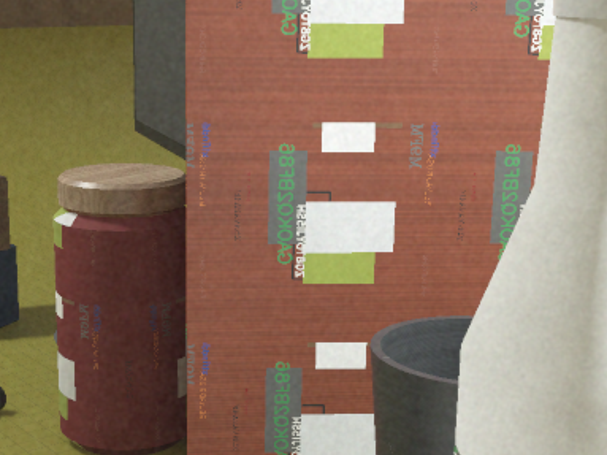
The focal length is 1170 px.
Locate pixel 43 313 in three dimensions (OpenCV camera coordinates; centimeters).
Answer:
(-17.1, 5.6, 76.5)

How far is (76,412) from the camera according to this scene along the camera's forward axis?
53.9 centimetres

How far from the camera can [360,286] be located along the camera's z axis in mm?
449

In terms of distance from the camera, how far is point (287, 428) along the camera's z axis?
1.504ft

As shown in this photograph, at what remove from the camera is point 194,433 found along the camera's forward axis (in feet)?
1.49

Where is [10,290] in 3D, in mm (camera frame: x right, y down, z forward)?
(-186, 40, 734)

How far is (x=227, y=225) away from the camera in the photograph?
17.26 inches

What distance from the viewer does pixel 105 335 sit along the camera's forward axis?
1.718ft

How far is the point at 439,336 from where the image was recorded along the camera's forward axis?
377 mm

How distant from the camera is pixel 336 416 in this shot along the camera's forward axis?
0.46m

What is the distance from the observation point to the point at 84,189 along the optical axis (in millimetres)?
515
